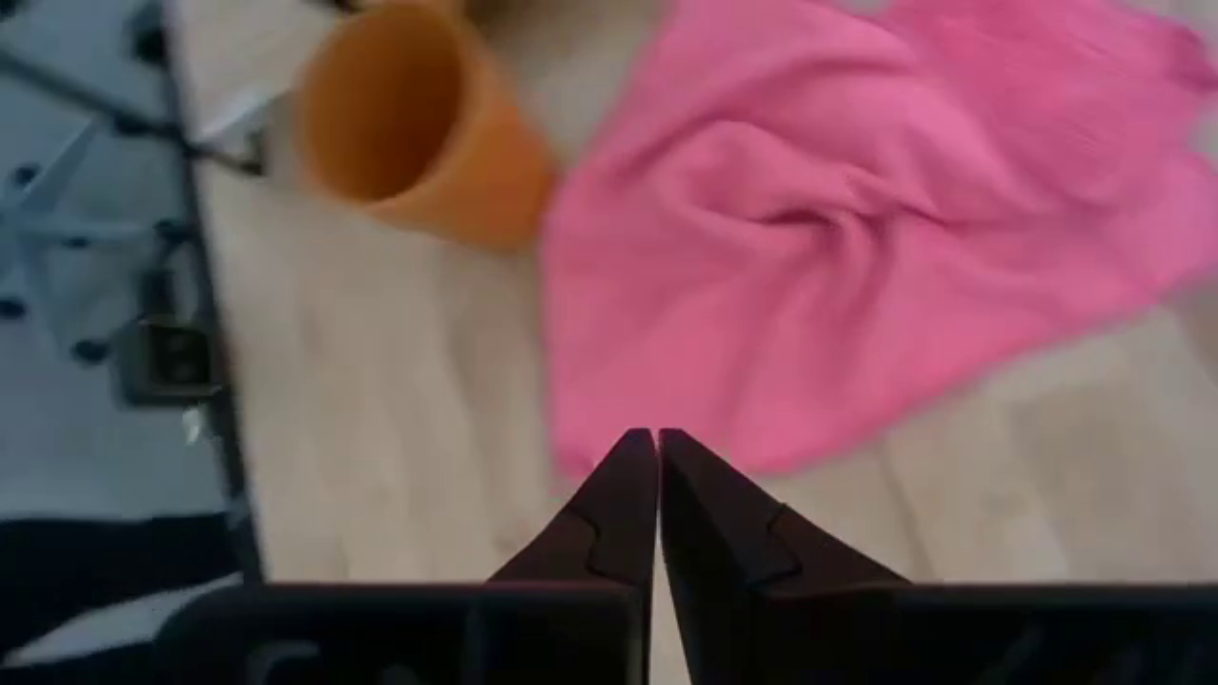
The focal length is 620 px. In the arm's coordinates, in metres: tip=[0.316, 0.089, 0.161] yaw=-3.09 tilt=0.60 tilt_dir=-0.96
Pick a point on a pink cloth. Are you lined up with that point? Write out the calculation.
Pink cloth: at (876, 227)
Where the gripper would land if lowered vertically: (761, 443)
Error right in the picture: about 0.050 m
Error up in the picture: about 0.089 m
Picture right, in the arm's axes = (cos(yaw), sin(yaw)) = (cos(-3.09), sin(-3.09)) = (-0.999, -0.052)
Picture up, in the arm's axes = (-sin(yaw), cos(yaw)) = (0.052, -0.999)
Move = error right * picture right + error up * picture up = 0.050 * (-0.999, -0.052) + 0.089 * (0.052, -0.999) = (-0.045, -0.092) m
New position = tip + move = (0.316, 0.089) + (-0.045, -0.092) = (0.271, -0.003) m
Length of the move = sqrt((-0.045)^2 + (-0.092)^2) = 0.102 m
Lined up (within 0.02 m)? 0.102 >= 0.02, so no
